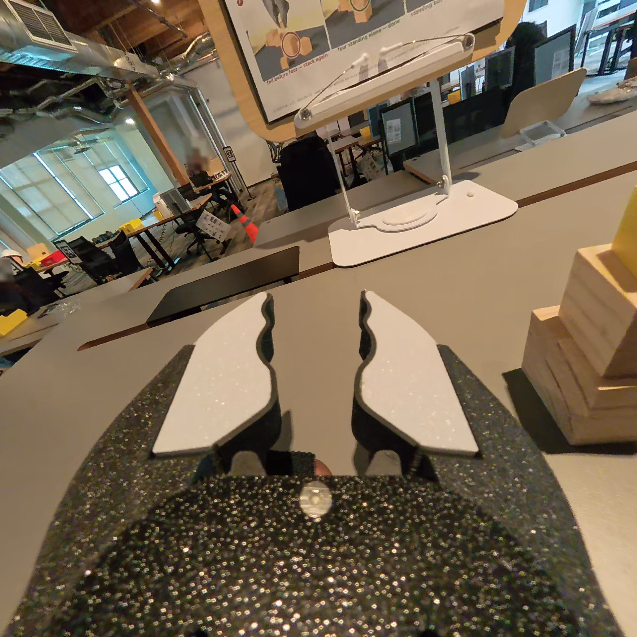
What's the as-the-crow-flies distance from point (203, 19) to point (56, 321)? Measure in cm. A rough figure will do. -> 618 cm
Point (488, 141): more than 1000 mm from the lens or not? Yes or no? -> yes
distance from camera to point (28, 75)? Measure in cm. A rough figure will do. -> 398 cm
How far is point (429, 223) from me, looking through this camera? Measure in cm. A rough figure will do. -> 35 cm
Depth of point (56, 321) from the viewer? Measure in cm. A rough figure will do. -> 212 cm
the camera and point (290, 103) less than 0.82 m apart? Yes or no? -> yes
